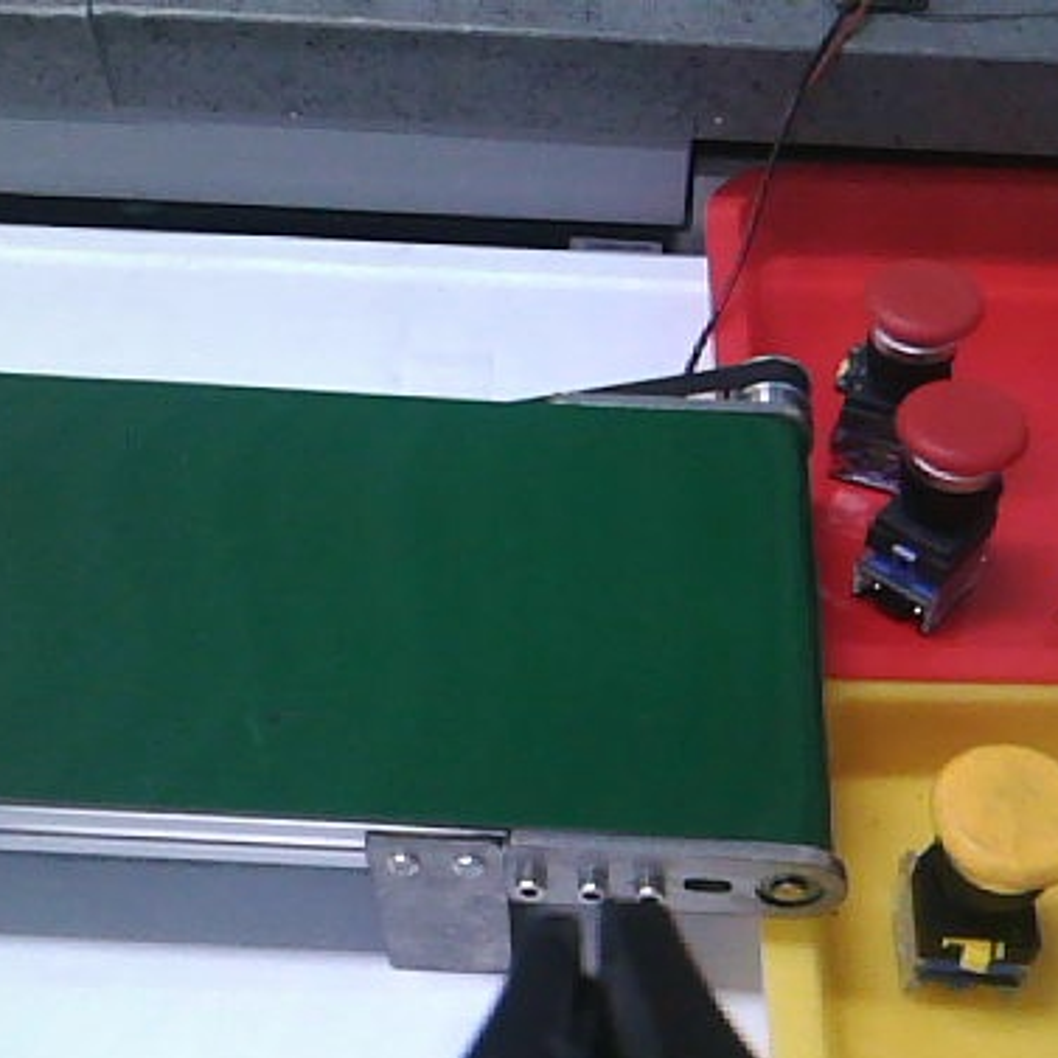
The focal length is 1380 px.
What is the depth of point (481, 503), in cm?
38.9
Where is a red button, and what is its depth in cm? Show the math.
Position in the image: (921, 301)
Opposite edges: (868, 304), (980, 304)
Span in pixels = 980 - 868 = 112 px
Actual span ≈ 3.5 cm
Distance from the camera = focal length · actual span / span in pixels = 1380 · 3.5 / 112 = 43.1 cm
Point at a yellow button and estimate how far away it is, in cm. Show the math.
Position in the image: (1008, 812)
Opposite edges: (990, 746), (1037, 887)
Span in pixels = √((1037 - 990)² + (887 - 746)²) = 149 px
Actual span ≈ 3.5 cm
Distance from the camera = focal length · actual span / span in pixels = 1380 · 3.5 / 149 = 32.4 cm
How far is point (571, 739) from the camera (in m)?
0.34
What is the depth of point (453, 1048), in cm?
36.6
